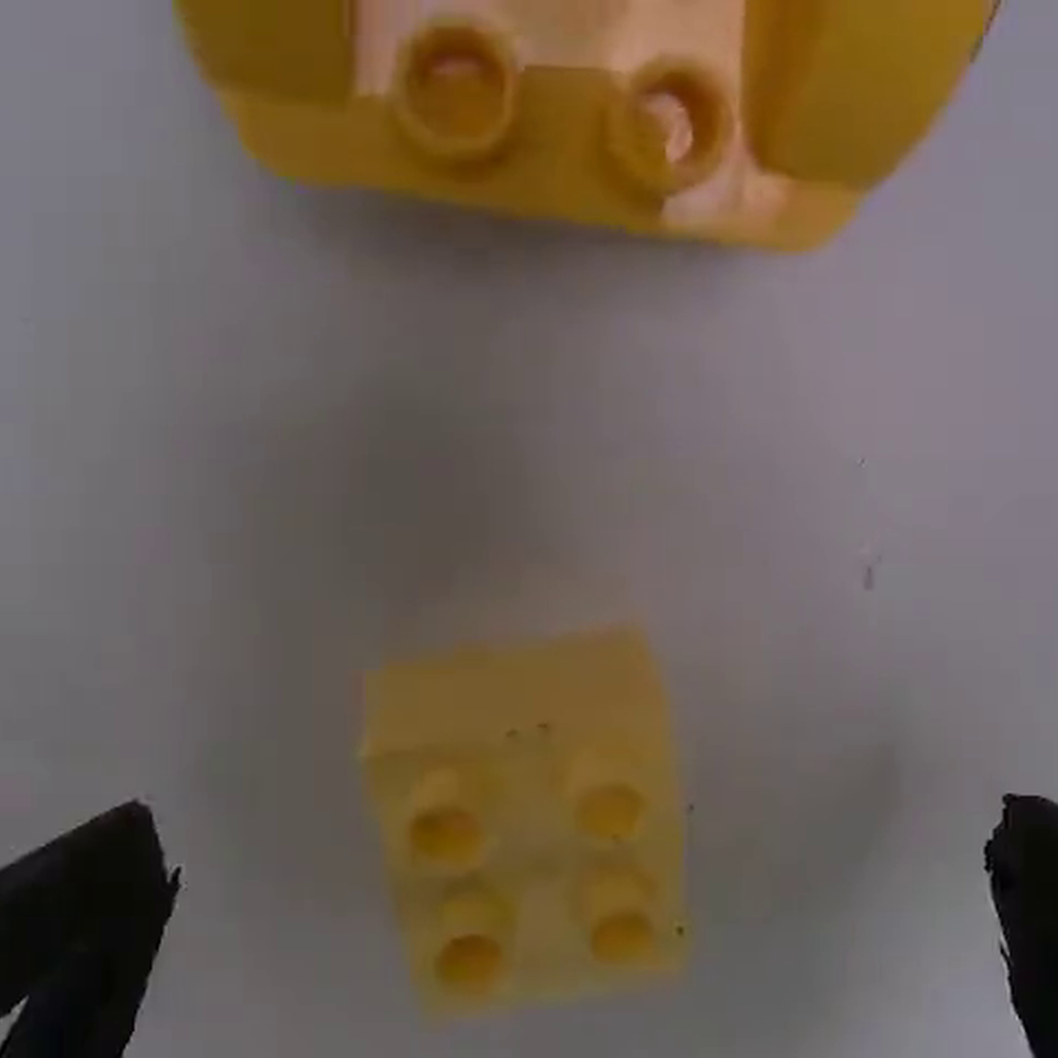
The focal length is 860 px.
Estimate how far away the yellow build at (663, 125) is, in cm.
6.8
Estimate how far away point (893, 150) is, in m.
0.069
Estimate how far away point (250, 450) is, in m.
0.093
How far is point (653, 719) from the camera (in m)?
0.088
